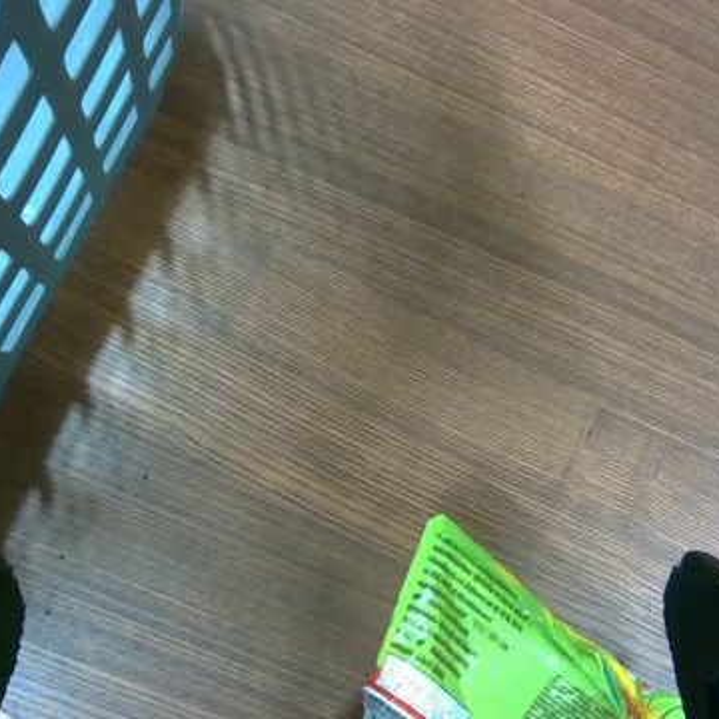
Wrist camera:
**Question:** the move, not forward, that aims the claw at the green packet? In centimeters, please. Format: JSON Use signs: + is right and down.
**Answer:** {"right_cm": 5.2, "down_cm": 14.1}

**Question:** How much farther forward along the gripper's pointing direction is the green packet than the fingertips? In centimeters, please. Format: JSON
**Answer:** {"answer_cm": 10.4}

